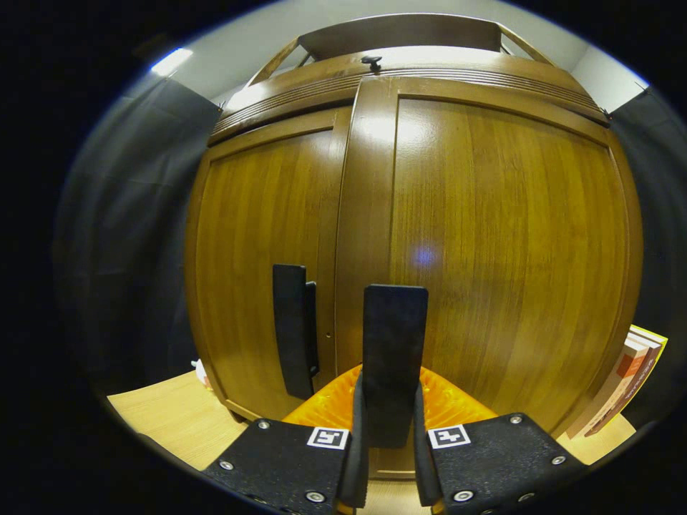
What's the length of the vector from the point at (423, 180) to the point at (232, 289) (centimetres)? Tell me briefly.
approx 25.8 cm
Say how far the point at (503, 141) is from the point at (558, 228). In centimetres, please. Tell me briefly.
9.4 cm or so.
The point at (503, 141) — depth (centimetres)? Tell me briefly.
Close to 13.1 cm.
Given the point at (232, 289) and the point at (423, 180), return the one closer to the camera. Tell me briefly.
The point at (423, 180), I think.
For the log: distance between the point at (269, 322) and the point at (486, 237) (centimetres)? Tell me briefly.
I'd say 24.0 cm.
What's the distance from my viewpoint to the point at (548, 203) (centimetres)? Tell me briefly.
Around 11.9 cm.
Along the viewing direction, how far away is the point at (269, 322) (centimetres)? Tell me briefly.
It's 24.7 cm away.
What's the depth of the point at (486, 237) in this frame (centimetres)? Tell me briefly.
14.3 cm from the camera.
